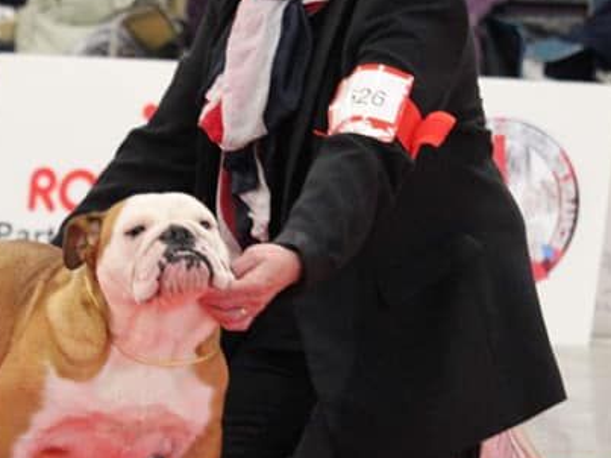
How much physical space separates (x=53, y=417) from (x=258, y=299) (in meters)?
0.26

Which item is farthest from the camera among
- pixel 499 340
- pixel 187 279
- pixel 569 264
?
pixel 569 264

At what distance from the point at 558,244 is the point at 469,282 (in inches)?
180

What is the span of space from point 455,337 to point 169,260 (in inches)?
31.9

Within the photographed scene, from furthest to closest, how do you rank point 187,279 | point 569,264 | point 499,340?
point 569,264
point 499,340
point 187,279

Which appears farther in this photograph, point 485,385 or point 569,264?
point 569,264

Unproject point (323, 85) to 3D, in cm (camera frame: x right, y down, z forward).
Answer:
(2, -17, 508)

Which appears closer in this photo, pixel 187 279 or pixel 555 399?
pixel 187 279

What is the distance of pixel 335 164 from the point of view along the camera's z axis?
4689 mm

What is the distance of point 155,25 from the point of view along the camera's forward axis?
44.7 ft

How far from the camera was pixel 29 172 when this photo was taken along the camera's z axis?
10296mm

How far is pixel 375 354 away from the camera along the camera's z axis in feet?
16.7

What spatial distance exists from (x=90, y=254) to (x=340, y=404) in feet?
1.90

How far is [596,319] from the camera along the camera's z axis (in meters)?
9.90

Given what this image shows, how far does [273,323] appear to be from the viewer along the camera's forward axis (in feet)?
17.7

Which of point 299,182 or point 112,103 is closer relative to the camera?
point 299,182

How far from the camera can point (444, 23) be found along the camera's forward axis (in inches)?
196

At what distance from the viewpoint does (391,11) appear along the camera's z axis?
16.3 feet

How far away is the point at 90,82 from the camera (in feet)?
33.7

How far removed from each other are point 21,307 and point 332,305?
19.1 inches

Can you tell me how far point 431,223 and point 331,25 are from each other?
0.27 metres

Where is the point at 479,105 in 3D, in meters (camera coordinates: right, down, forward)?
(0.21, -0.15, 5.27)

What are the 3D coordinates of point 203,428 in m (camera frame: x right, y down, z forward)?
(-0.11, 0.22, 4.65)
